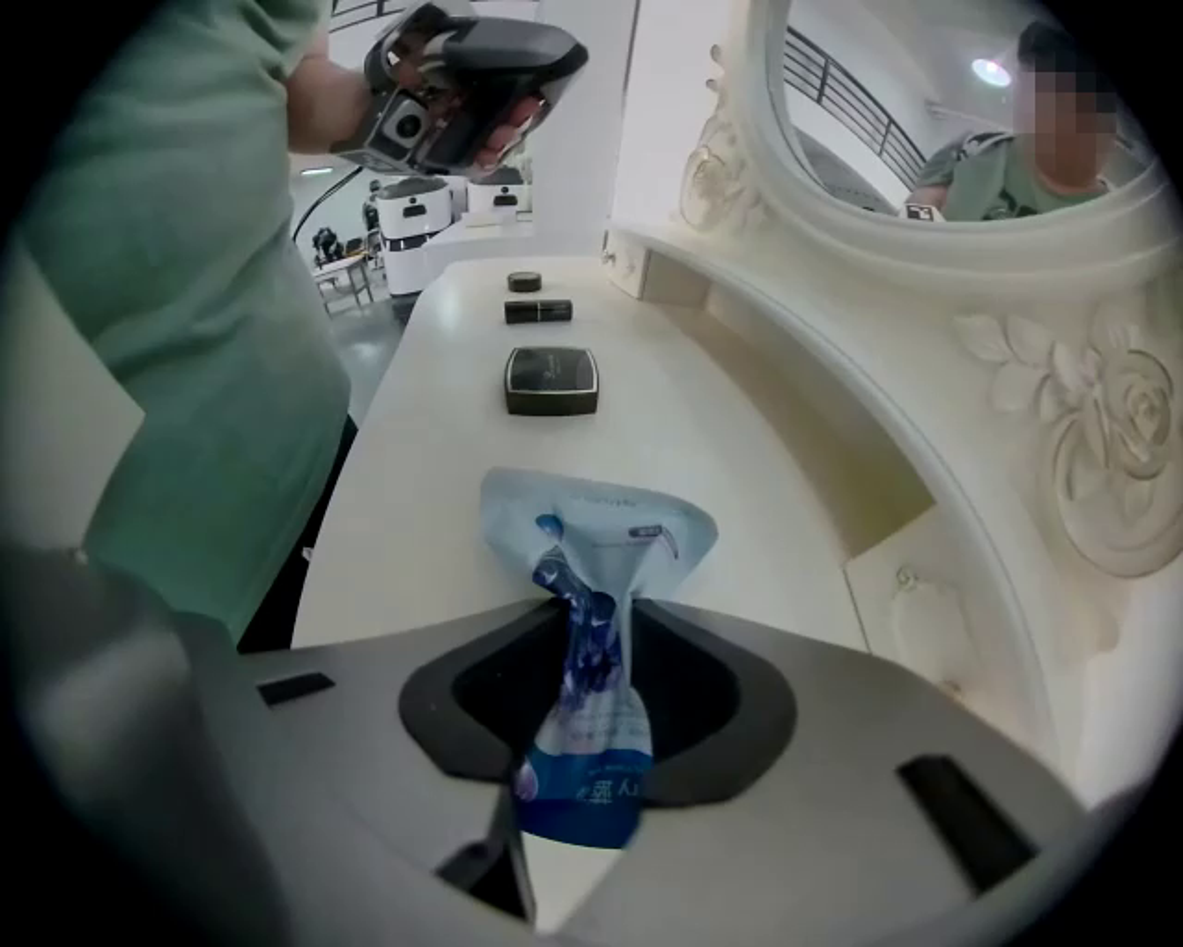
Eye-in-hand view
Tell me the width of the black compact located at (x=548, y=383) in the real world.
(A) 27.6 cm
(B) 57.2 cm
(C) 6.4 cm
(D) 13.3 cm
C
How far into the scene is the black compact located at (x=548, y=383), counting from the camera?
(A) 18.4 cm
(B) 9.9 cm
A
